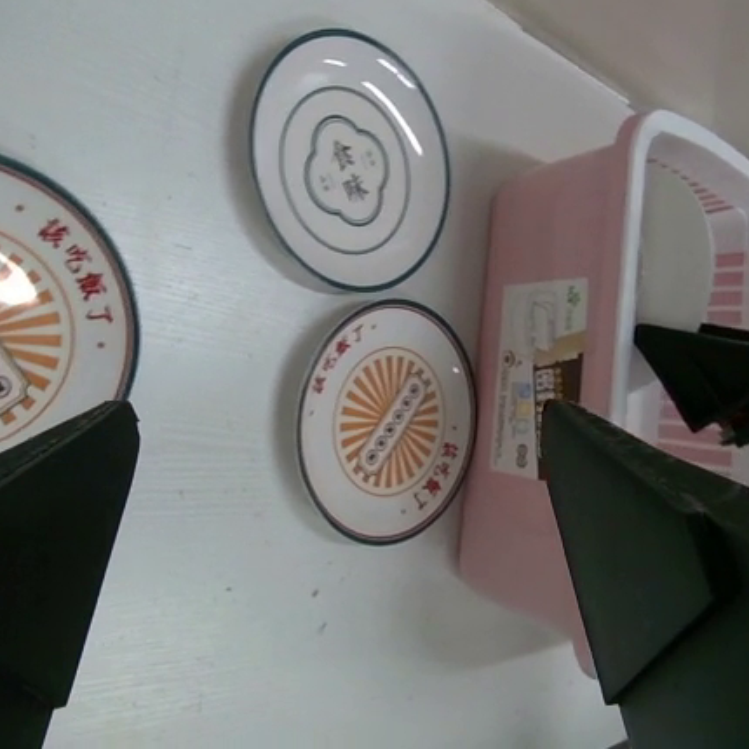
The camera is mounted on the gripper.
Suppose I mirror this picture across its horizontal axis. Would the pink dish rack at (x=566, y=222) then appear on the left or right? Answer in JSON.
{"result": "right"}
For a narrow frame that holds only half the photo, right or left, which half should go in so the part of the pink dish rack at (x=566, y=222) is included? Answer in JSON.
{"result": "right"}
